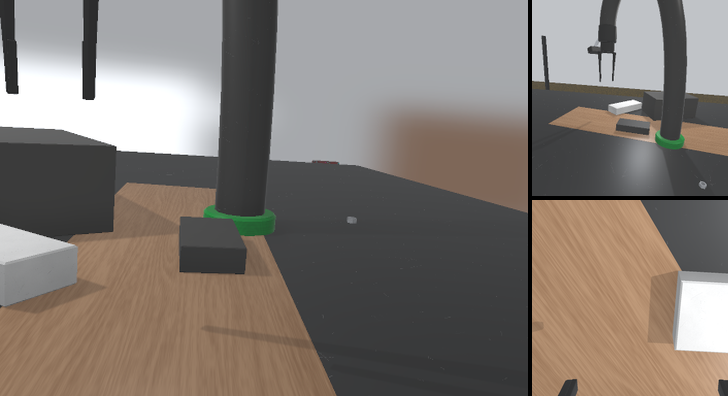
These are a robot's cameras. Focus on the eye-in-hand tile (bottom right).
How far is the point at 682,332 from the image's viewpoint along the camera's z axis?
0.787 ft

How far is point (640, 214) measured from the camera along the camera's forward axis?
0.241m

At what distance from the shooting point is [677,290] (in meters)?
0.253

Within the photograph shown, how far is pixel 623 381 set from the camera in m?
0.297

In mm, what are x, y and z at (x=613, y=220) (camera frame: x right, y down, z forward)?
(-13, -63, 245)

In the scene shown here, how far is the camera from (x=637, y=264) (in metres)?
0.256

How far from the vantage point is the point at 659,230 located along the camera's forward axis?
24.5cm

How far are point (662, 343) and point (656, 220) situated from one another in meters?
0.111

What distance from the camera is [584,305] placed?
272 mm

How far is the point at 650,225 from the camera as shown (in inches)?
9.59

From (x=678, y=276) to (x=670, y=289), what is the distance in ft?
0.063

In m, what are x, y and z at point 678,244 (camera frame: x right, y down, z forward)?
(0.040, -0.044, 0.248)

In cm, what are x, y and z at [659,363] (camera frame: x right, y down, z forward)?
(2.8, 6.3, 28.7)

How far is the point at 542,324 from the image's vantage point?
28.2 centimetres
